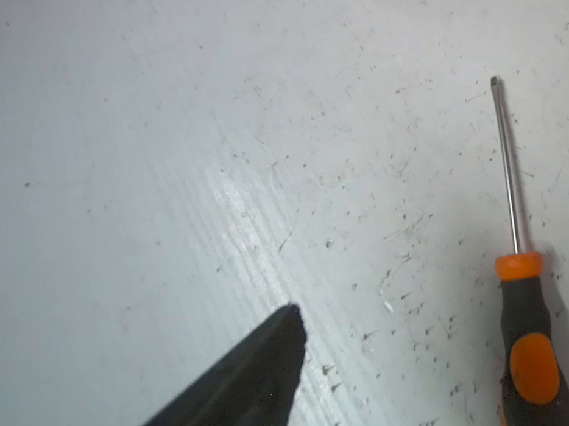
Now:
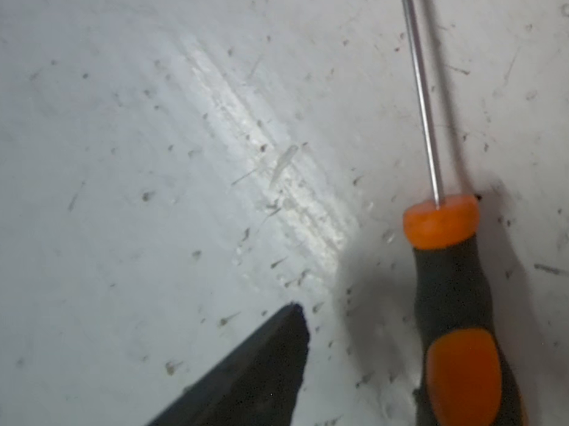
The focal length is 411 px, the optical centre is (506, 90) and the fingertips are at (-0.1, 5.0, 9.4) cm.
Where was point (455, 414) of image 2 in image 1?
[532, 388]
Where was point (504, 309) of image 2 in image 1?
[555, 339]
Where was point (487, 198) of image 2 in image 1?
[544, 257]
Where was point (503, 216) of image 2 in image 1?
[554, 272]
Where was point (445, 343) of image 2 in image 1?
[524, 341]
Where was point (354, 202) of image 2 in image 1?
[458, 256]
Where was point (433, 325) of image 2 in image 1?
[515, 330]
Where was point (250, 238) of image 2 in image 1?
[390, 277]
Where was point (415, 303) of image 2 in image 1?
[501, 319]
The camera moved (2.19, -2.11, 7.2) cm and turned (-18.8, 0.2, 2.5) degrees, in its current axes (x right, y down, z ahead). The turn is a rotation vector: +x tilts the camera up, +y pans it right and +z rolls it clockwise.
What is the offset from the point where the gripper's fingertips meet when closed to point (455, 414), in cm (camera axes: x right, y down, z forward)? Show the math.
In image 1: (532, 388)
Lens distortion: small
Without the rotation = (532, 388) rotated by (18.8, -0.2, -2.5) degrees = (535, 216)
Shift in y = 216 − 414 = -198 px
Pixels from centre = 216 − 90 = 126 px
Depth = (focal length × move down − pixels from centre × move ahead) / shift = (411 × (-2.11) − 126 × 7.2) / (-198) = (-867.21 − 907.2) / (-198) = -1774.41 / (-198) = 9.0 cm
Right of the camera ≈ -1.1 cm
Down from the camera ≈ 6.6 cm
From the fingertips = (right, down, depth) − fingertips = (-1.1, 6.6, 9.0) − (-0.1, 5.0, 9.4) = (-1.0, 1.6, -0.4) cm
Would closing now pinch that exact spot? maybe
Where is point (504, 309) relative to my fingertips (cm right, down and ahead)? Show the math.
In image 1: (555, 339)
Lens distortion: small
Without the rotation = (555, 339) rotated by (18.8, -0.2, -2.5) degrees = (554, 178)
Shift in y = 178 − 309 = -131 px
Pixels from centre = 178 − 90 = 88 px
Depth = (focal length × move down − pixels from centre × move ahead) / shift = (411 × (-2.11) − 88 × 7.2) / (-131) = (-867.21 − 633.6) / (-131) = -1500.81 / (-131) = 11.5 cm
Right of the camera ≈ -0.1 cm
Down from the camera ≈ 5.8 cm
From the fingertips = (right, down, depth) − fingertips = (-0.1, 5.8, 11.5) − (-0.1, 5.0, 9.4) = (0.0, 0.8, 2.1) cm
Would closing now pinch that exact spot? no
